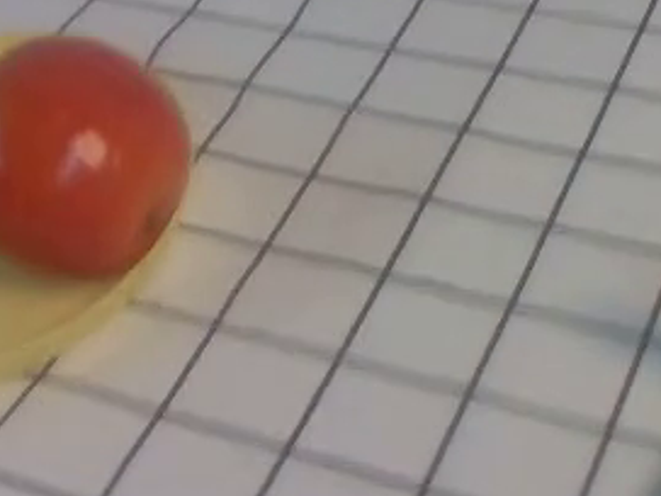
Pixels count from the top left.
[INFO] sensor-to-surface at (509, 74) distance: 0.571m.
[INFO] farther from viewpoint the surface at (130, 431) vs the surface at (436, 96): The surface at (436, 96).
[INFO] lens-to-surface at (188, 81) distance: 0.579m.
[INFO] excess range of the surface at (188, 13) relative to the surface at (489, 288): 0.108m.
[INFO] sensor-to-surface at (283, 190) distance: 0.533m.
